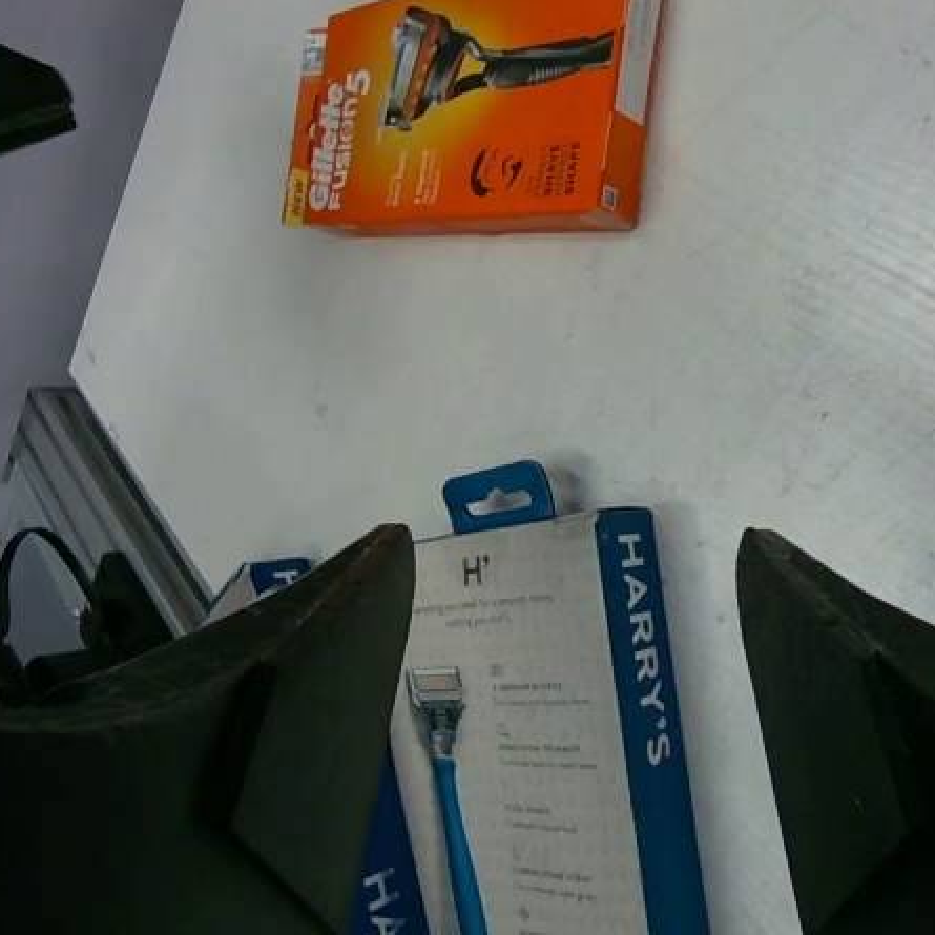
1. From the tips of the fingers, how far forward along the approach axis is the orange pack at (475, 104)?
About 22 cm, forward only.
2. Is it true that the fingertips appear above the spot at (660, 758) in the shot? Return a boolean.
True.
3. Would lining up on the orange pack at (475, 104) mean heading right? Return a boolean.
false
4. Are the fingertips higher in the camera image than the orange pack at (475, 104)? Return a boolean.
False.
